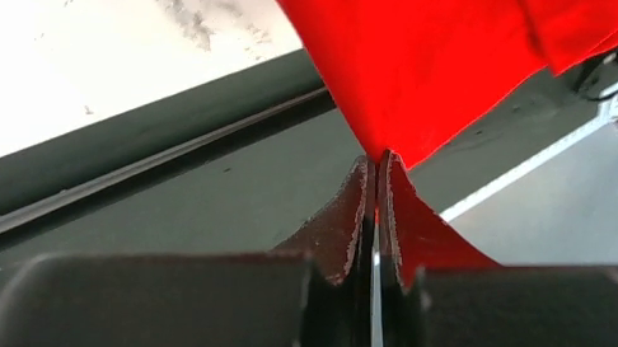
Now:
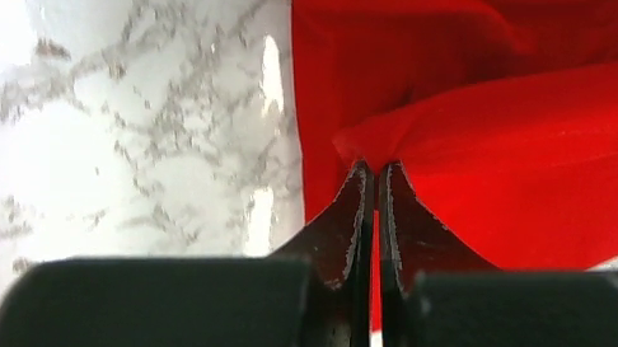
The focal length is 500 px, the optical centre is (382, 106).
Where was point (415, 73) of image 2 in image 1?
out of view
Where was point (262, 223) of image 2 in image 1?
out of view
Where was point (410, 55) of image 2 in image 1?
out of view
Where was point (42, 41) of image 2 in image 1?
out of view
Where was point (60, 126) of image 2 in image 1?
out of view
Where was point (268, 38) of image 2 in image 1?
out of view
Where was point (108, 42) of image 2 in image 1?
out of view
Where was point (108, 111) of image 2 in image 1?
out of view
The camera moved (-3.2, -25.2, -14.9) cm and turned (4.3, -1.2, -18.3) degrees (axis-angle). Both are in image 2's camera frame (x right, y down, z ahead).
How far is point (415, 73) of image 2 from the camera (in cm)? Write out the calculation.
Same point in image 1: out of view, so can't triangulate
Depth ≈ 19.5 cm
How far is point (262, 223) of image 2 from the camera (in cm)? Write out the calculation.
Same point in image 1: out of view, so can't triangulate
Depth ≈ 22.1 cm
